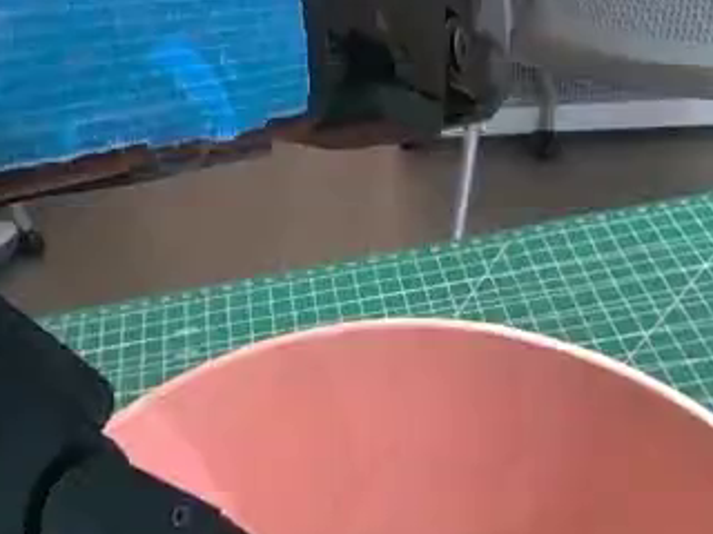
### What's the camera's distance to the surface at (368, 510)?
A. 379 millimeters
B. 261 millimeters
B.

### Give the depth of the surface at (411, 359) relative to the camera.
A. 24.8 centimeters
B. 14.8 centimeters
A.

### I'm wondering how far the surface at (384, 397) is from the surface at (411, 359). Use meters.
0.014 meters.

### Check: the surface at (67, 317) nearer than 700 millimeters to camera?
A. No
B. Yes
B.

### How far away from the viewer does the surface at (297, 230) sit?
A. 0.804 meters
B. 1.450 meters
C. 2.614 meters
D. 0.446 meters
B.

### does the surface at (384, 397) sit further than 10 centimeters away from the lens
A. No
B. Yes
B.

